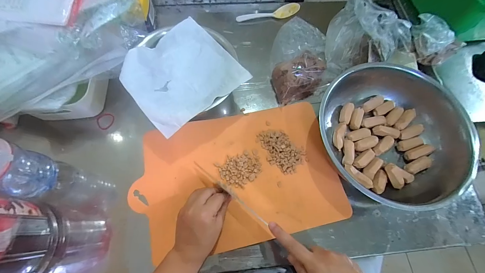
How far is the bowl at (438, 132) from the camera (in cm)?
40.3
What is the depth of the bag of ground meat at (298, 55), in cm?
48.3
